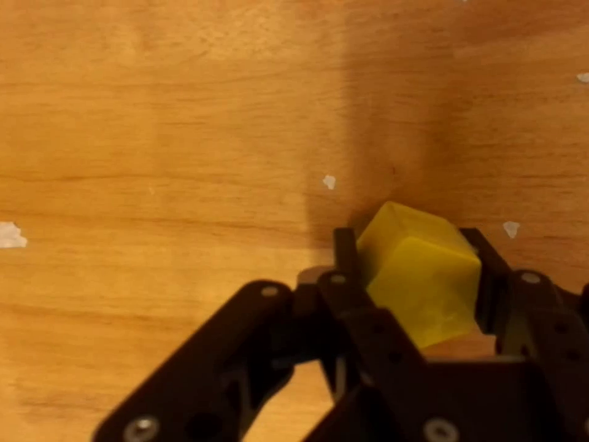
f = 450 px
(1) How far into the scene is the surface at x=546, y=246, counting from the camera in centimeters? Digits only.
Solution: 16.8
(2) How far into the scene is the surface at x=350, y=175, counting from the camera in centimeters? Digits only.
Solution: 18.0
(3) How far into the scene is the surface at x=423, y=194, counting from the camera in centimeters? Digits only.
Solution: 17.4
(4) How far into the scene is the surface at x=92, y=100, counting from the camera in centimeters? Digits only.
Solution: 19.8
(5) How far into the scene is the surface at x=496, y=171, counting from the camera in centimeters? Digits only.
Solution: 16.5
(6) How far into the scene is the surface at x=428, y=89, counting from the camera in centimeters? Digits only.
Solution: 16.2
